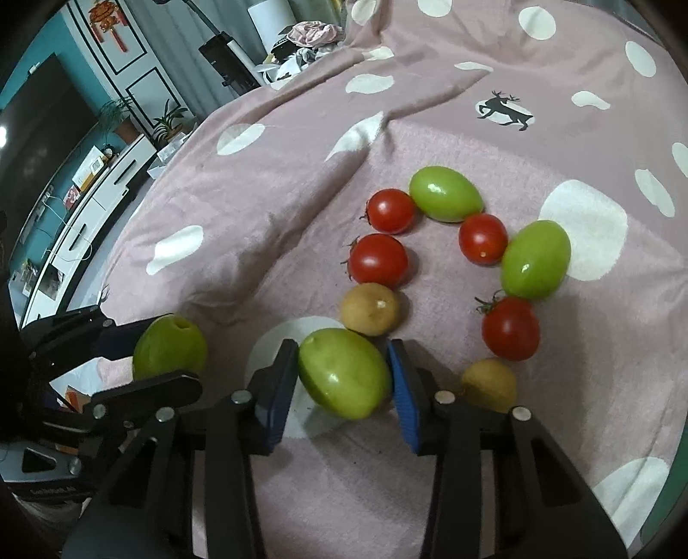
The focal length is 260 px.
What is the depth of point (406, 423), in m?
0.077
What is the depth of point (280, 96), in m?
0.312
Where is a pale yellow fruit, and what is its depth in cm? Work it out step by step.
Location: (369, 309)
Edge pixels: (342, 299), (398, 319)
Span in the image = sqrt((398 - 342)^2 + (319 - 299)^2) = 59 px
Physical span: about 2.8 cm
Distance from the camera = focal length * physical span / span in the image = 260 * 2.8 / 59 = 12.3 cm
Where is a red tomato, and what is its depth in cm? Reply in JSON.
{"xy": [483, 239], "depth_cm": 12.2}
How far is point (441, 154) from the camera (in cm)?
16.1
